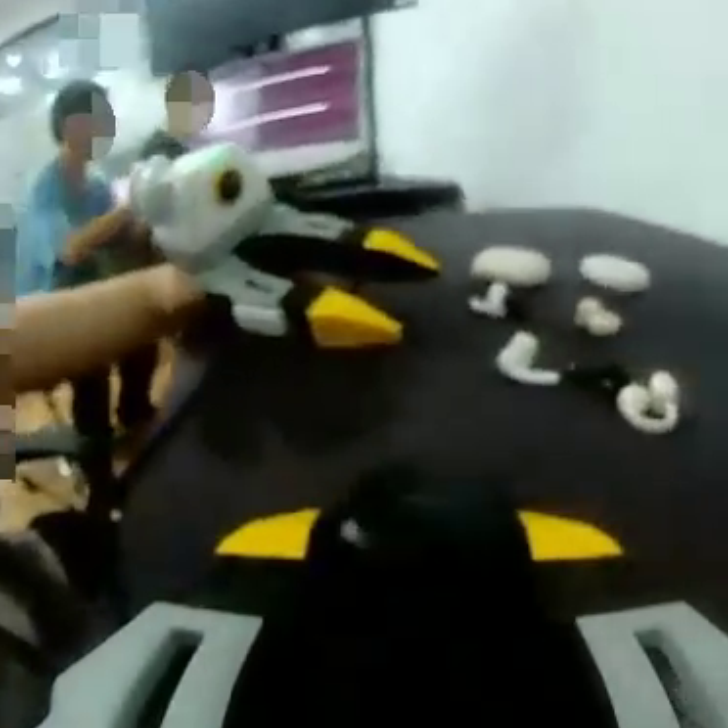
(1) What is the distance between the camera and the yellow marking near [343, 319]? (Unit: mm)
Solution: 212 mm
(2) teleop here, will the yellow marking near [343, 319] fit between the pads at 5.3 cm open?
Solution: Yes
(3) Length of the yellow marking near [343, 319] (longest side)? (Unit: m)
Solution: 0.044 m
